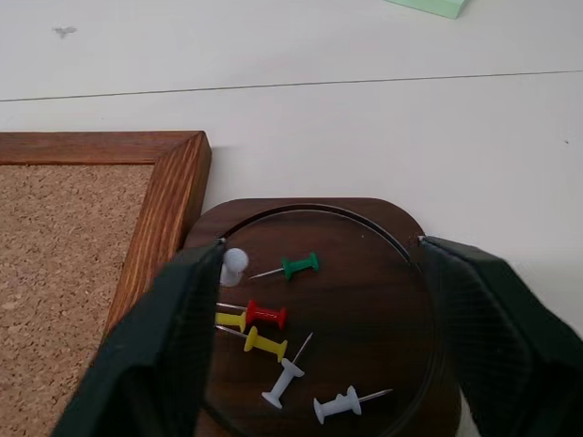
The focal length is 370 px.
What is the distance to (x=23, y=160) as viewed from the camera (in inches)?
6.90

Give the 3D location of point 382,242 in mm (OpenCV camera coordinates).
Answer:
(38, 10, 156)

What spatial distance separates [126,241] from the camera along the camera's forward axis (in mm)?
151

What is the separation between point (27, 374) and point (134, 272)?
4.8 centimetres

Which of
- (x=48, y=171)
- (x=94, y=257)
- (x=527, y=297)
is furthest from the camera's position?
(x=48, y=171)

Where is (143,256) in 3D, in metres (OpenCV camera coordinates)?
(-0.059, 0.015, 0.146)

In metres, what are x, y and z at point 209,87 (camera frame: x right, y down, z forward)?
(-0.052, -0.083, 0.232)

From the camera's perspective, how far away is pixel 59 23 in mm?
279

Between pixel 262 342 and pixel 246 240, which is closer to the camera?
pixel 262 342

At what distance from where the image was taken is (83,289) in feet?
0.459

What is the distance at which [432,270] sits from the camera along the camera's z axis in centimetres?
9.8

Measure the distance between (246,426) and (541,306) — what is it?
0.098 metres

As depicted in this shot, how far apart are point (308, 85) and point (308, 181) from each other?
7.6 centimetres

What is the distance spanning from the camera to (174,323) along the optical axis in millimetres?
62

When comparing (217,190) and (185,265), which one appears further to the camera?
(217,190)

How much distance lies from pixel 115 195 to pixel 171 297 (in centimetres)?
11.5

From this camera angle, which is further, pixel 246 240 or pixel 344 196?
pixel 344 196

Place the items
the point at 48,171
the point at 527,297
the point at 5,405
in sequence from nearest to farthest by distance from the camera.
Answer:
the point at 527,297 < the point at 5,405 < the point at 48,171

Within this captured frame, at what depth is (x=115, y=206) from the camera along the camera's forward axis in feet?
0.528

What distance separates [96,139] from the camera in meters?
0.180

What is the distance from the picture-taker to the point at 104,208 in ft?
0.526

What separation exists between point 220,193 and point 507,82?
0.189 metres

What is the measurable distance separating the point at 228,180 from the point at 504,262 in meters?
0.137
